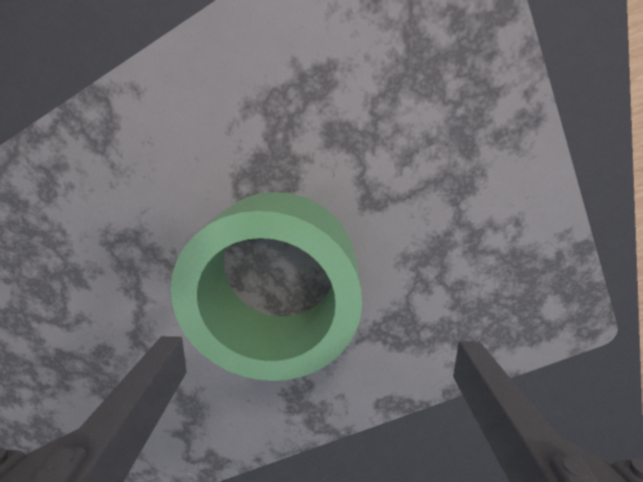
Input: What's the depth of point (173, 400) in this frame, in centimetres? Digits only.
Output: 26.9
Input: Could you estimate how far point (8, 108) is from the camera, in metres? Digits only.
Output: 0.199
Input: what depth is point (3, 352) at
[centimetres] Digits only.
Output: 25.9
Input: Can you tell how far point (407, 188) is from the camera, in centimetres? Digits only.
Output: 20.6
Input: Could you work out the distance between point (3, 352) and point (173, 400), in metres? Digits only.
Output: 0.134
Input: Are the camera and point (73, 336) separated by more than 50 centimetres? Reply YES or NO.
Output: NO
